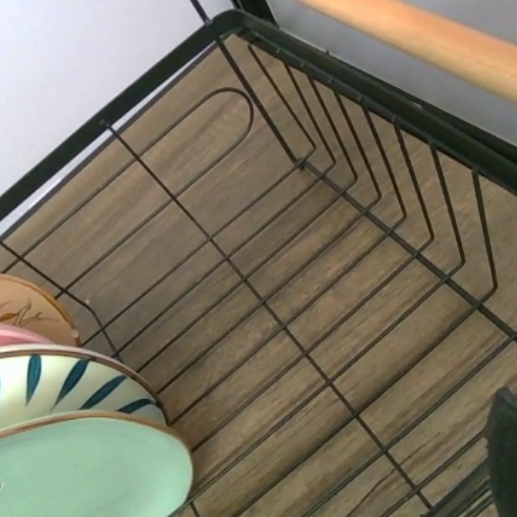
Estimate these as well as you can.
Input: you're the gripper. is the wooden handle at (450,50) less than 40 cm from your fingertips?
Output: Yes
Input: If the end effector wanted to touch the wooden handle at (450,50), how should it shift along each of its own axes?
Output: 8.7 cm to the right, 4.3 cm up, 15.5 cm forward
